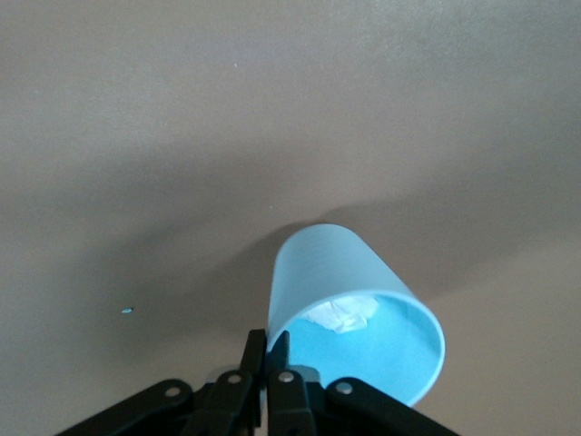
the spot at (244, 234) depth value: 23.5 cm
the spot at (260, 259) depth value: 24.1 cm
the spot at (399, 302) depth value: 19.2 cm
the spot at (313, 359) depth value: 19.1 cm
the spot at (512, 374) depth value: 27.5 cm
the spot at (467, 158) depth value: 21.7 cm
